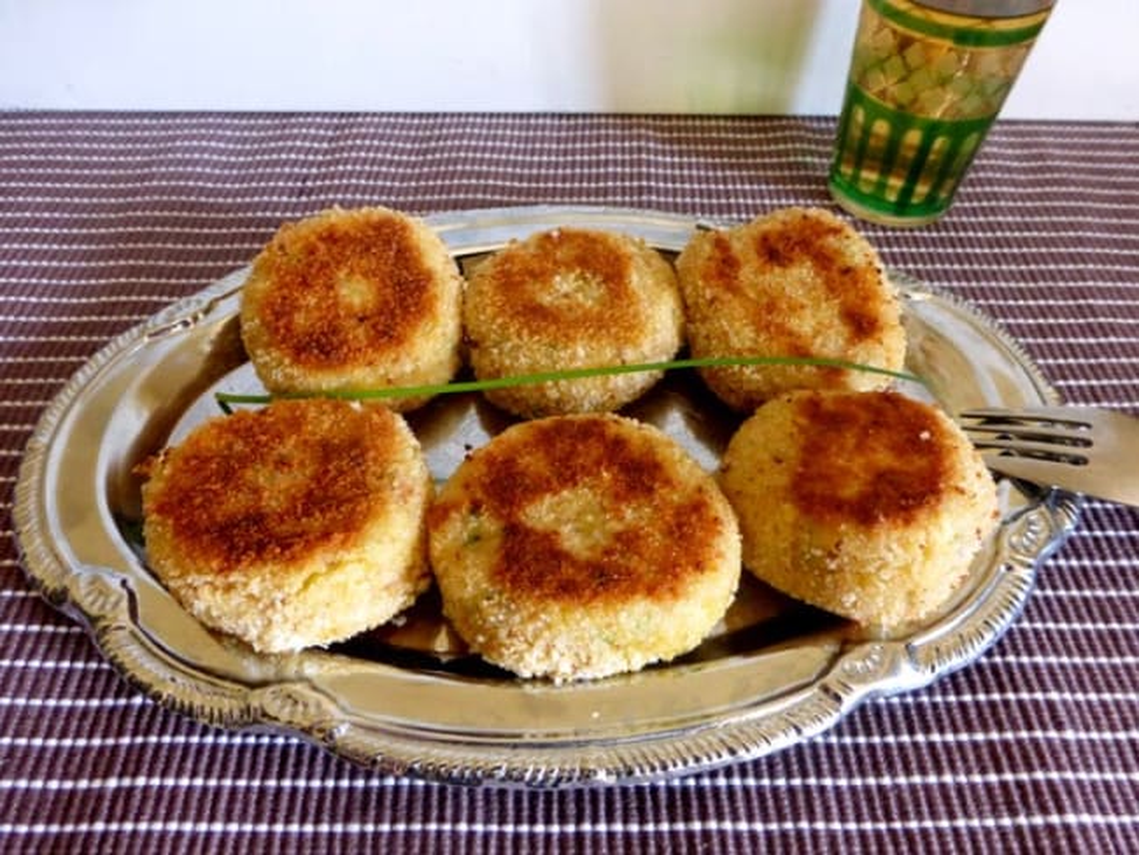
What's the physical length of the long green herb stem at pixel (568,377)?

It's about 0.194 m long.

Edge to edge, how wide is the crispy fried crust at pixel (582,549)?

0.076 m

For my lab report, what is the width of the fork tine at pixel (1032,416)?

Probably around 0.004 m.

